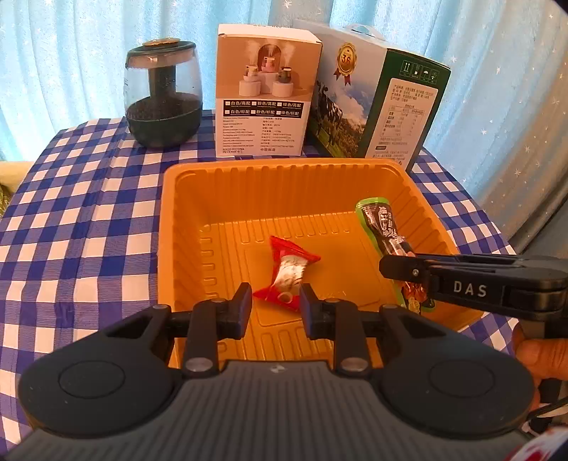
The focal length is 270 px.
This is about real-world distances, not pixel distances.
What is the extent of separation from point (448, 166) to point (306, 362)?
90.6cm

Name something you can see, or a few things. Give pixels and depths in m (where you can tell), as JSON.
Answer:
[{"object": "dark glass jar", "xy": [162, 96]}, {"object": "white carton", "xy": [265, 92], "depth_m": 0.321}, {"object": "red candy", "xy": [289, 271], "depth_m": 0.224}, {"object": "blue-and-white checked tabletop", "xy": [82, 227], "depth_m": 0.258}, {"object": "orange tray", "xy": [170, 199], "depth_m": 0.215}]

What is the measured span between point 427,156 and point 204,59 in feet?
1.818

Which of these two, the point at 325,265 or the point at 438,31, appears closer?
the point at 325,265

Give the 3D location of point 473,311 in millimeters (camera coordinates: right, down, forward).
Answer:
(178, 79, 181)

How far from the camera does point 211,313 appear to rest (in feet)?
0.287

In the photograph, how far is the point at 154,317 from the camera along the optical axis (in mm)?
82

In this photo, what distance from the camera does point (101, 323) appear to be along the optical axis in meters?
0.195

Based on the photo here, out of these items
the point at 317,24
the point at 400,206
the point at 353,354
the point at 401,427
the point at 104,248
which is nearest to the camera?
the point at 401,427

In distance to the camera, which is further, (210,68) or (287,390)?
(210,68)

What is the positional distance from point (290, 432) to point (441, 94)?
1.318 feet

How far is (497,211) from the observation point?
892 mm

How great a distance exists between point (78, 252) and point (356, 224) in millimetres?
333

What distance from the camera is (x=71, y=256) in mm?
230

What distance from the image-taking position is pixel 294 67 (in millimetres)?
300

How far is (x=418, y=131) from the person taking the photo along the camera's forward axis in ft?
1.075

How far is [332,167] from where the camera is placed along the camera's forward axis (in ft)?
0.917

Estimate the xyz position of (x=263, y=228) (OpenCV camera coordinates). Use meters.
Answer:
(-0.014, 0.004, 0.292)
